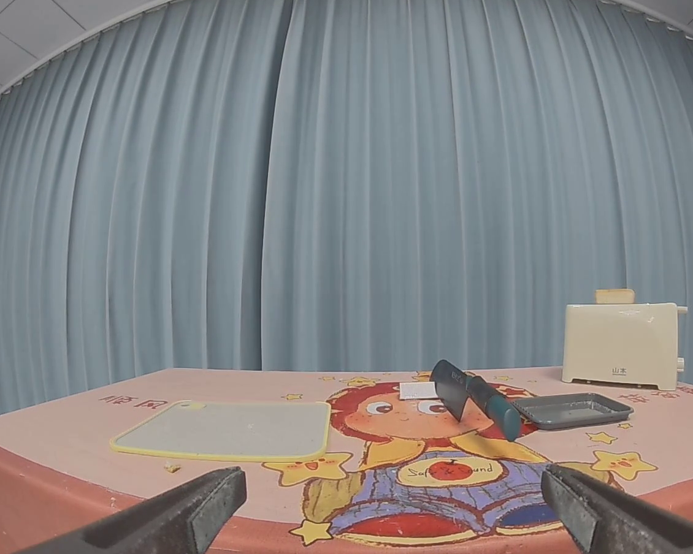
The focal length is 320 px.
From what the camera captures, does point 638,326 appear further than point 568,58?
No

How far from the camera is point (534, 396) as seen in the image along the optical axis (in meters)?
0.460

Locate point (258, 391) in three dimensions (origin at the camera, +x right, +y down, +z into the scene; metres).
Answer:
(-0.167, 0.209, 0.571)

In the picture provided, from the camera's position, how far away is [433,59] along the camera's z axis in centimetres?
135.8

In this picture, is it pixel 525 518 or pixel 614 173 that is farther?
pixel 614 173

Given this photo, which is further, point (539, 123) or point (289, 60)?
point (289, 60)

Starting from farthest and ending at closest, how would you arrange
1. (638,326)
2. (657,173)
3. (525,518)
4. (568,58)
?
(568,58), (657,173), (638,326), (525,518)

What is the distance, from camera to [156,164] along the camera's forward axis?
1.431 m

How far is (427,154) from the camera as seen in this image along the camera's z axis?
4.239ft

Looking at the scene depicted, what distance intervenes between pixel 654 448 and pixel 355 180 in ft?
4.163

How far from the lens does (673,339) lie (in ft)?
1.261

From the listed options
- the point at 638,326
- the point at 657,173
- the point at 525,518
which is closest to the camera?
the point at 525,518

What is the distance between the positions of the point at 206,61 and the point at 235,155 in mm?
646

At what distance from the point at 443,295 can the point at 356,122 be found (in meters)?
0.818

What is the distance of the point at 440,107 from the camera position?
1.320 m

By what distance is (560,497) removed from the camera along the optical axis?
0.230ft

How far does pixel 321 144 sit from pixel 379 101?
0.328m

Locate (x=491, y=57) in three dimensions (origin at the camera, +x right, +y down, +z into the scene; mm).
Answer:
(669, -1094, 1324)

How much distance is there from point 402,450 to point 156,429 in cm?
31.0

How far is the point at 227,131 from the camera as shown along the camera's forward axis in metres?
1.391

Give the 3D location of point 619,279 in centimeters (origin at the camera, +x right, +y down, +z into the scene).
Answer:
(122.0, -2.1, 115.1)

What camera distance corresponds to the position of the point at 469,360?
1.169m

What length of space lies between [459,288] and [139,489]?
1.175 m
